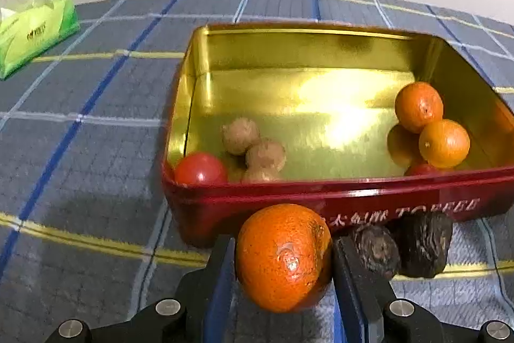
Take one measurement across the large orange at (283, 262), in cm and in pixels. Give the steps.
Physical size ≈ 3.8 cm
Opposite edges: (283, 204), (283, 312)
Size in the image = 312 - 204 = 108 px
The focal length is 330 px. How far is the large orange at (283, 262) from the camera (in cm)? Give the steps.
Distance from the camera = focal length * physical size / size in the image = 330 * 3.8 / 108 = 11.6 cm
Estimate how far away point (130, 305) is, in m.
0.146
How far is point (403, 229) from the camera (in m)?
0.162
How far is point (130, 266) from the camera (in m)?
0.161
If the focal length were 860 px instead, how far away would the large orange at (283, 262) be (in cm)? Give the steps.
Distance from the camera = focal length * physical size / size in the image = 860 * 3.8 / 108 = 30.3 cm
